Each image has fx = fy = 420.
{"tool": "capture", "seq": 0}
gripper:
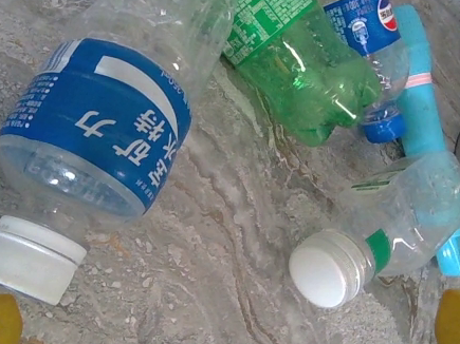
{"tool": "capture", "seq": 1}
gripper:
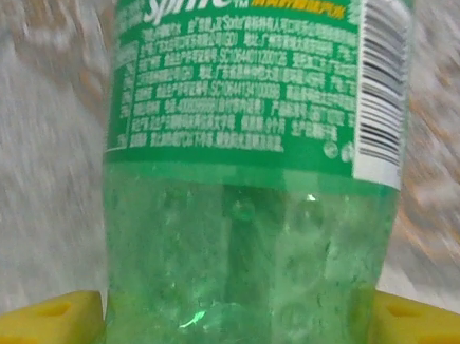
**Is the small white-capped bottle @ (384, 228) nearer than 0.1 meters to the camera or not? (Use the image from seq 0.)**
No

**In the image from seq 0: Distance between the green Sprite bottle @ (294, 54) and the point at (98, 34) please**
0.113 meters

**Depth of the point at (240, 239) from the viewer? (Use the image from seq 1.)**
0.060 meters

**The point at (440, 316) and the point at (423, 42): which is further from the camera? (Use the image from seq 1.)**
The point at (423, 42)

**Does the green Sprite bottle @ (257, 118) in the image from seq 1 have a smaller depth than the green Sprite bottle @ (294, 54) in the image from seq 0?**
Yes

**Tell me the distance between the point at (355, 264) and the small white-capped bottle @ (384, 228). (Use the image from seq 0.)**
0.037 meters

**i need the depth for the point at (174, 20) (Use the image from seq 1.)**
0.065 meters

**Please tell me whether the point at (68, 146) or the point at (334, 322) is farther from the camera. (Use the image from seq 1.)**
The point at (68, 146)

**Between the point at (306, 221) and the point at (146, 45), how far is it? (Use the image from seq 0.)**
0.173 meters

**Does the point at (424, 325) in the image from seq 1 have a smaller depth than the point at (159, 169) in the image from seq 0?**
Yes

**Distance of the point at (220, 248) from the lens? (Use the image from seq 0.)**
0.234 meters

